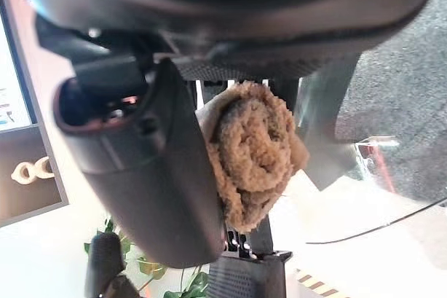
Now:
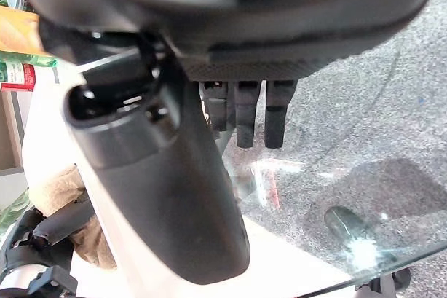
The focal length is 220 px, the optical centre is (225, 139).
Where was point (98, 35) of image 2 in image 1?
on the gripper
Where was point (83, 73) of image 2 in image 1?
on the gripper
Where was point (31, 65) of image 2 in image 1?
hidden
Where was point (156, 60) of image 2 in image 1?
on the gripper
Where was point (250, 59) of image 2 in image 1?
on the gripper
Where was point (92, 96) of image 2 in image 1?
on the gripper
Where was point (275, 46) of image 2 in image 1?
on the gripper
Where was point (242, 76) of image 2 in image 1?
on the gripper
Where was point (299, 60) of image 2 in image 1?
on the gripper
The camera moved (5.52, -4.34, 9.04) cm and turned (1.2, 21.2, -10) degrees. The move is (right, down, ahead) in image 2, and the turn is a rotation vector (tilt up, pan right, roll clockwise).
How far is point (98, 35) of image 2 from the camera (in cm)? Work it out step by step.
In image 1: it moves with the camera, so can't triangulate
Depth by eye ≈ 5.4 cm
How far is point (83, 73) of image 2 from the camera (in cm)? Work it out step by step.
In image 1: it moves with the camera, so can't triangulate
Depth by eye ≈ 5.8 cm
